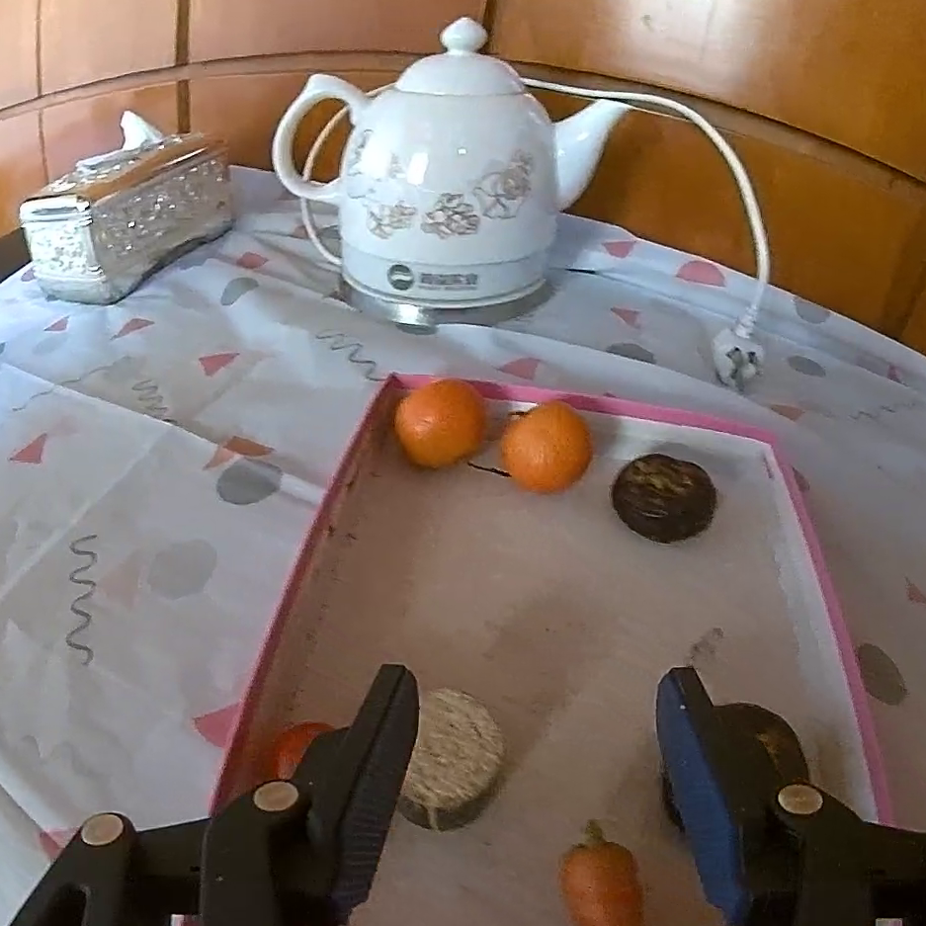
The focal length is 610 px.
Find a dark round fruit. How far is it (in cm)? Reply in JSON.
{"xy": [665, 497], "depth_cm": 24.1}
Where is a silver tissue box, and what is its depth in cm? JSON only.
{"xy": [129, 216], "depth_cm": 34.7}
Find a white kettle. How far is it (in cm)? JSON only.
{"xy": [446, 176], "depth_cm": 30.5}
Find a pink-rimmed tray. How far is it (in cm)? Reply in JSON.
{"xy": [816, 582], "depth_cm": 21.7}
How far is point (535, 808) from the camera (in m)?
0.166
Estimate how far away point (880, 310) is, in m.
0.425
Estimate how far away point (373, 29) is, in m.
0.398
